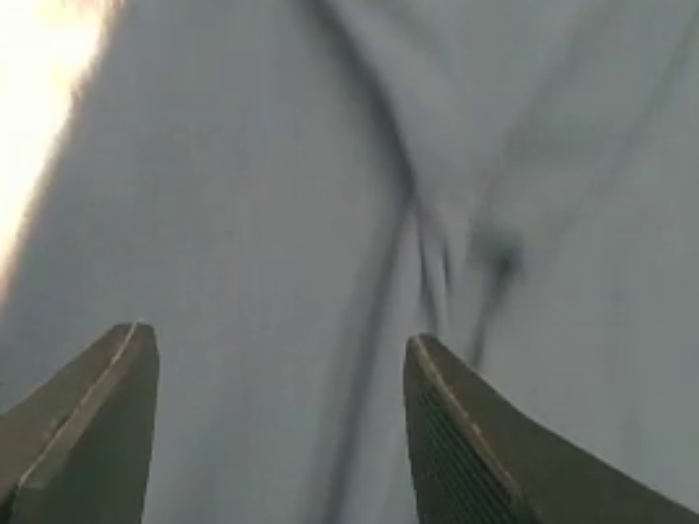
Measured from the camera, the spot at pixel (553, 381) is 0.297 meters away.
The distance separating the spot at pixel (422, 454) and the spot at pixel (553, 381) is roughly 0.179 meters.
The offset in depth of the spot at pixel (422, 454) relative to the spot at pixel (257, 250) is -0.141 meters.
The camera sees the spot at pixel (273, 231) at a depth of 0.267 meters.
